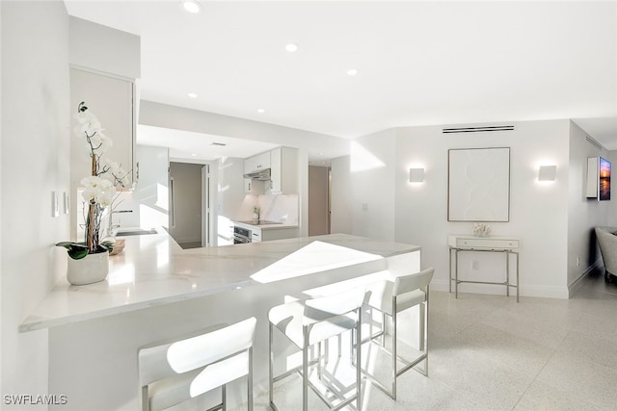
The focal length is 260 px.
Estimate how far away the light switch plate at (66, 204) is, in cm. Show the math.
Opposite edges: (65, 191), (66, 214)
Actual size ≈ 12.4 cm
Size in pixels = √((66 - 65)² + (214 - 191)²) = 23 px
Depth = focal length × actual size / size in pixels = 260 × 12.4 / 23 = 140.2 cm
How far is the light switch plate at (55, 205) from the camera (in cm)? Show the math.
Opposite edges: (55, 191), (55, 217)
Actual size ≈ 12.0 cm
Size in pixels = 217 - 191 = 26 px
Depth = focal length × actual size / size in pixels = 260 × 12.0 / 26 = 120.0 cm
